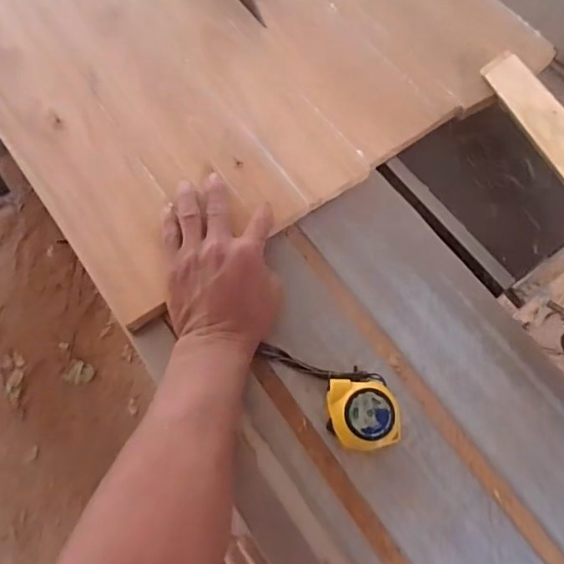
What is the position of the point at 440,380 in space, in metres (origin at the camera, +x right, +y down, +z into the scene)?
(0.147, 0.089, 0.484)

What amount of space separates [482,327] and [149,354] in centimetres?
31.4

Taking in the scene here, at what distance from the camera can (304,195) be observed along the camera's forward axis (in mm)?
528

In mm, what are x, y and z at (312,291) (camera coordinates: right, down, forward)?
(31, 8, 511)

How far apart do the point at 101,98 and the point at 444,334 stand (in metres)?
0.430

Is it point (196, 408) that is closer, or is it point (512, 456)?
point (196, 408)

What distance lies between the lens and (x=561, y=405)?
47.9cm

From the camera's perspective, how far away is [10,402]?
1.345 m

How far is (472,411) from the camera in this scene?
18.68 inches

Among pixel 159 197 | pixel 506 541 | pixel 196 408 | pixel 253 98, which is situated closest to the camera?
pixel 196 408

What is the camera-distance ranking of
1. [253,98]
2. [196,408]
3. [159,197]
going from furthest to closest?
[253,98], [159,197], [196,408]

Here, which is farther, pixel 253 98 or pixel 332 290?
pixel 253 98

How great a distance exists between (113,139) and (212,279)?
208 millimetres

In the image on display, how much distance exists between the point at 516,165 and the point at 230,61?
347 mm

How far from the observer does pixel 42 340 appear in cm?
141.4

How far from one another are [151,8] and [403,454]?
22.16 inches

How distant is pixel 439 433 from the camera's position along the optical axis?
46.8 centimetres

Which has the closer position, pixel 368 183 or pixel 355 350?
pixel 355 350

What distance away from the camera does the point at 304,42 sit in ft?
2.013

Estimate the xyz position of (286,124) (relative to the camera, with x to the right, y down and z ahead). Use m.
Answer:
(0.006, -0.172, 0.566)

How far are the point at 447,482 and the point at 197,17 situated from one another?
1.857 feet

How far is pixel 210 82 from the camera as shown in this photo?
0.582 meters

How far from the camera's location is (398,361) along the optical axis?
488mm
